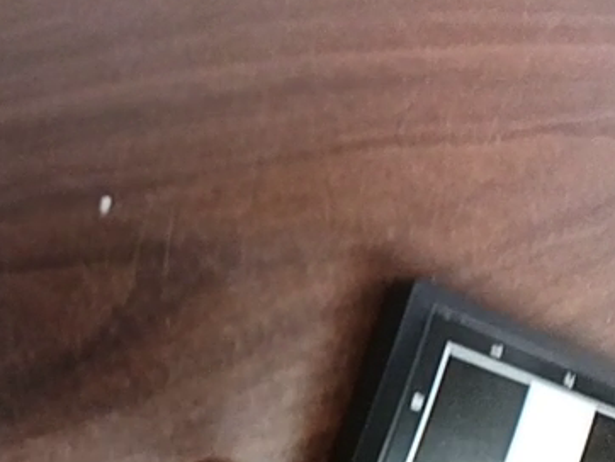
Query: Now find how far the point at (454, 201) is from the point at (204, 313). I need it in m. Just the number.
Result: 0.081
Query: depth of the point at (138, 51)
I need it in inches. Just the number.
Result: 5.6
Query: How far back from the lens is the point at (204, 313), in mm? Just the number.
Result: 140
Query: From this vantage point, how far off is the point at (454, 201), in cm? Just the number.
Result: 16.8
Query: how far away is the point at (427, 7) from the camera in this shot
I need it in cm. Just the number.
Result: 17.3
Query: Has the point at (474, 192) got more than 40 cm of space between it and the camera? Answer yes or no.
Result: no
